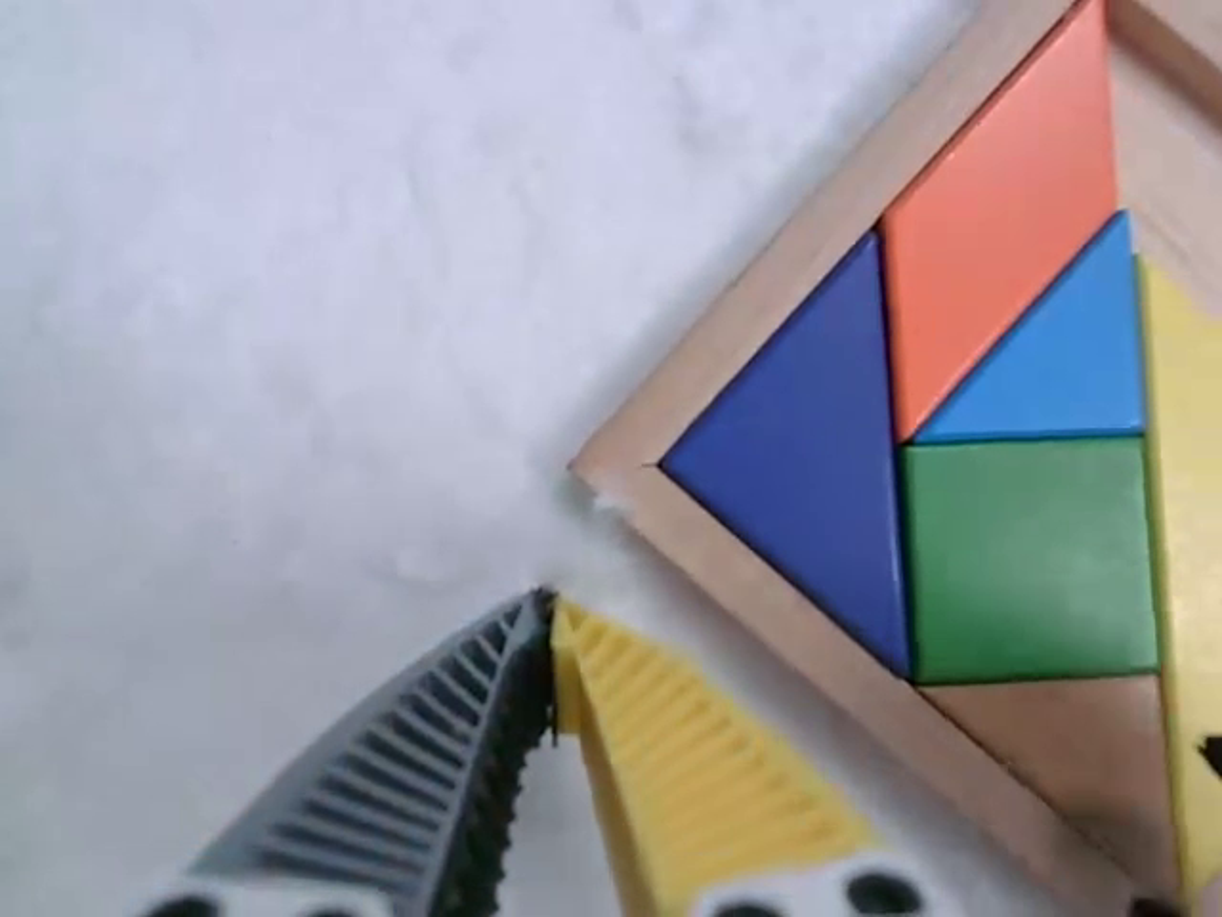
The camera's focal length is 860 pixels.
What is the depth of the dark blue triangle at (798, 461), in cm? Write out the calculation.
True size ≈ 3.6 cm
Edges: (665, 472), (894, 454)
Apparent size = √((894 − 665)² + (472 − 454)²) = 230 px
Depth = focal length × true size / apparent size = 860 × 3.6 / 230 = 13.5 cm
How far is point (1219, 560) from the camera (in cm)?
13.2
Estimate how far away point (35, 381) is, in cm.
14.6
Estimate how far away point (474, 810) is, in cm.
8.8
